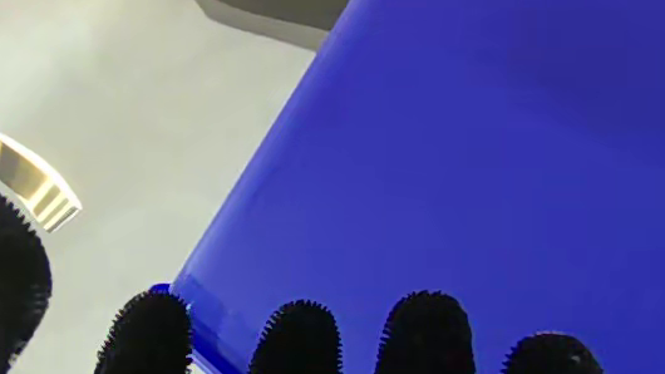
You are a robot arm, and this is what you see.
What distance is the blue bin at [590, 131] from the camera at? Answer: 24.6 centimeters
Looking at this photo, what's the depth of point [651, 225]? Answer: 23.2 centimeters
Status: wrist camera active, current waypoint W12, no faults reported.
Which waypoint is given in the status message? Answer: The current waypoint is W12.
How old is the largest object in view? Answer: The age of that object cannot be determined from the photo.
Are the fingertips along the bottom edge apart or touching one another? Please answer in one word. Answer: Apart
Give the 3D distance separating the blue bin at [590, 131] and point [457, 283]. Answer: 6.6 centimeters
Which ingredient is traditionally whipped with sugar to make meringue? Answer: Egg whites
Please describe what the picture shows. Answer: The picture shows a large, smooth blue object beside a pale surface, with black, ridged fingertips along the bottom edge and a shiny curved piece at the left.
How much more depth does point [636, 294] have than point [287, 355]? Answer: 9.5 centimeters
